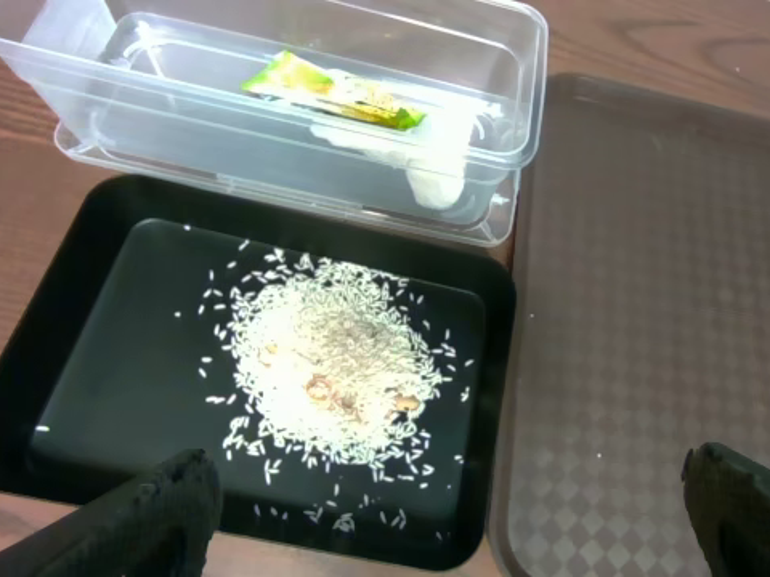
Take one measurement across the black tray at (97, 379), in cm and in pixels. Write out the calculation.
True size ≈ 27.2 cm
Opposite edges: (20, 324), (498, 412)
Size in pixels = √((498 - 20)² + (412 - 324)²) = 486 px
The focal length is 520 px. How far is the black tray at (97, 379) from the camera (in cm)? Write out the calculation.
Depth = focal length · true size / size in pixels = 520 · 27.2 / 486 = 29.1 cm
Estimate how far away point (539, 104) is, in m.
0.316
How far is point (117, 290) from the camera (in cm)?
33.0
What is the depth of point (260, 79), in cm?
38.8
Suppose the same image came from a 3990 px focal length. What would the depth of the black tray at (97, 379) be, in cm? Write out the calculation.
Depth = focal length · true size / size in pixels = 3990 · 27.2 / 486 = 223.3 cm
